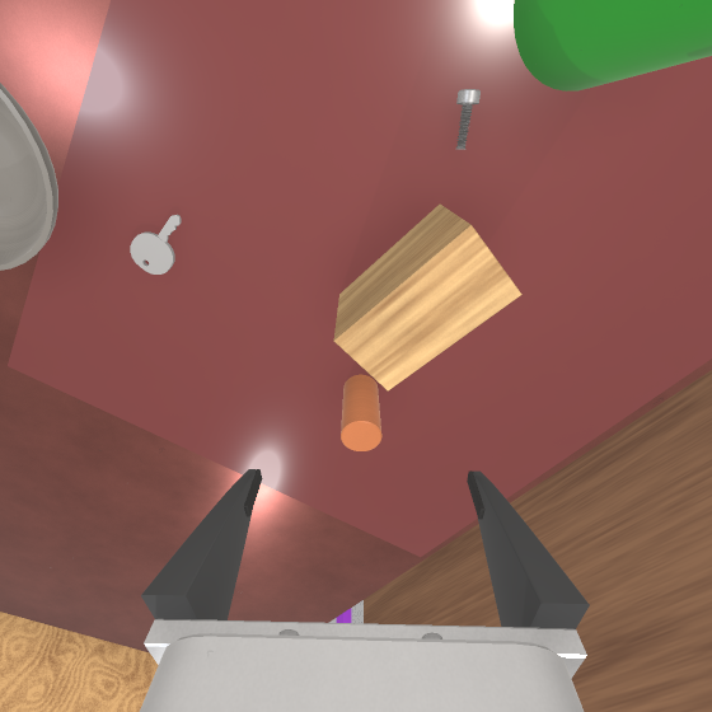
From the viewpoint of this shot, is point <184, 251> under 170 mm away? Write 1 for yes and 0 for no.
0
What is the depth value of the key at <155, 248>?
Its depth is about 22.7 cm.
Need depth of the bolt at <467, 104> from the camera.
About 18.4 cm from the camera.
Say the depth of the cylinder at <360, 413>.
About 23.6 cm.
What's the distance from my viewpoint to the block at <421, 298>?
Maybe 17.2 cm.
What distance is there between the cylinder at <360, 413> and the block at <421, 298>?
~9.7 cm
